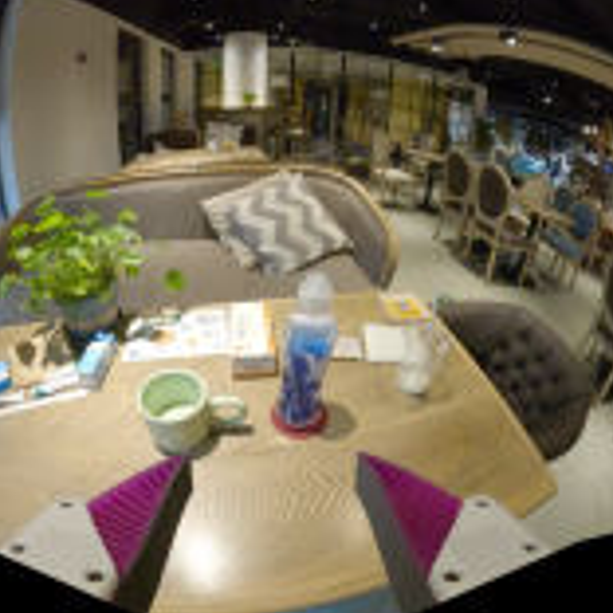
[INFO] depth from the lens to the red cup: Not in the image
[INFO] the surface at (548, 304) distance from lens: 8.2 feet
